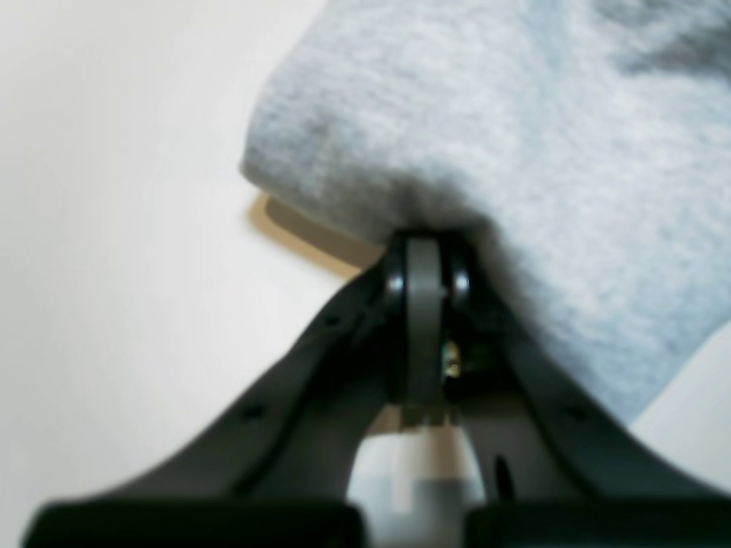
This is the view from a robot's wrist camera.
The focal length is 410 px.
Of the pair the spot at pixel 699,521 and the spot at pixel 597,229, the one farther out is the spot at pixel 597,229.
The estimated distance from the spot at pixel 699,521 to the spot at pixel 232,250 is 4.7 inches.
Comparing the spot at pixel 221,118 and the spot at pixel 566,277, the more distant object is the spot at pixel 221,118.
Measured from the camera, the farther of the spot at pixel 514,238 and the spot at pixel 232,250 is the spot at pixel 232,250.
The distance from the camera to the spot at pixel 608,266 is 3.8 inches.
